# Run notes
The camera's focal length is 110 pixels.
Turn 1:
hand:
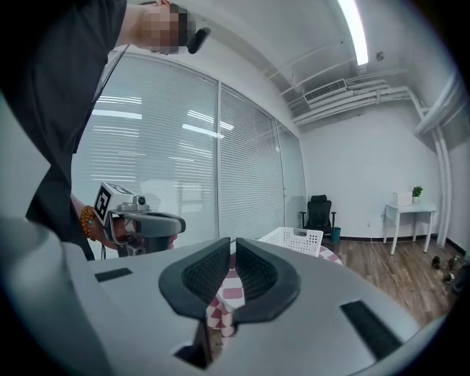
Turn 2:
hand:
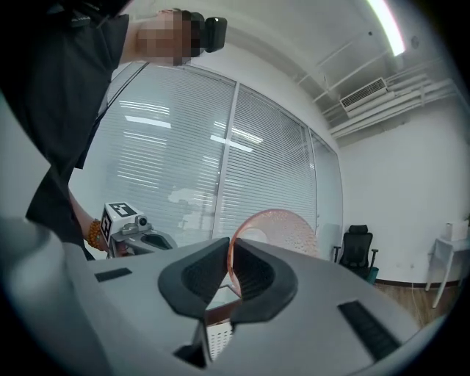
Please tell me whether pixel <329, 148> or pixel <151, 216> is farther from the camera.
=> Pixel <329, 148>
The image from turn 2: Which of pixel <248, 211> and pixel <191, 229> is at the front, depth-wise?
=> Pixel <191, 229>
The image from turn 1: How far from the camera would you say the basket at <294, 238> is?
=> 58 cm
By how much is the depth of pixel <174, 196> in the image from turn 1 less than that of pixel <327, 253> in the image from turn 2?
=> 44 cm
